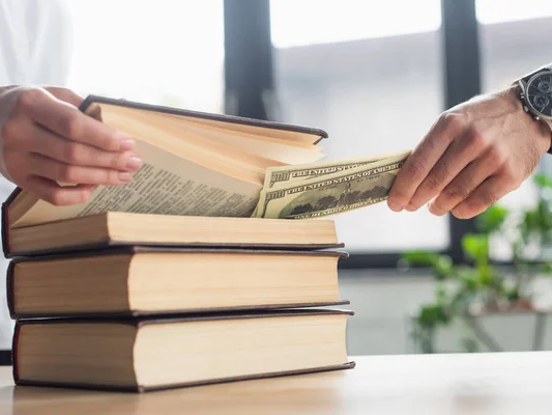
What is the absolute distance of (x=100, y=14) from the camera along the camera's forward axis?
12.0 feet

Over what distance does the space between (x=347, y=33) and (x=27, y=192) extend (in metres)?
3.05

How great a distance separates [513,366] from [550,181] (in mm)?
2454

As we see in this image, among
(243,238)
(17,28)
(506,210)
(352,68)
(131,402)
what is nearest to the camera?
(131,402)

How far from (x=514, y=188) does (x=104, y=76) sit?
2.97 m

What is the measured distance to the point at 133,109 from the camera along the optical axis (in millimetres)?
609

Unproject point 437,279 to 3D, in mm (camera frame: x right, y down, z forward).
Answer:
(672, 299, 3068)

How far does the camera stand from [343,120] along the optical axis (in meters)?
3.60

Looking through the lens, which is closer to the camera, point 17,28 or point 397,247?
point 17,28

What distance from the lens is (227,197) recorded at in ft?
2.31

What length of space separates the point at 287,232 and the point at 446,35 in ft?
9.63

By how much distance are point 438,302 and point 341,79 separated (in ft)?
4.03

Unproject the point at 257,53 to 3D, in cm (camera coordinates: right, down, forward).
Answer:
(-9, -75, 359)

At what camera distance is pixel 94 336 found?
0.65 meters

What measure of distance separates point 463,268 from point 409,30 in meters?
1.15

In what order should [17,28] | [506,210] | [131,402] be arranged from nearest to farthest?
[131,402] < [17,28] < [506,210]

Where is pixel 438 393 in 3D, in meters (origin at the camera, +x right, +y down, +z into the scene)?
(0.13, 0.15, 0.60)

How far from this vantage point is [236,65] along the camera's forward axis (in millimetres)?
3605

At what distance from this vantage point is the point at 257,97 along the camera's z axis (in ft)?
11.7

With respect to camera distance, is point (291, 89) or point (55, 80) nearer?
point (55, 80)

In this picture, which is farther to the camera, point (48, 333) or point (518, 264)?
point (518, 264)

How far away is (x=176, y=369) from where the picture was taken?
65cm

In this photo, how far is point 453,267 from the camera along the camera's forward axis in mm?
3394
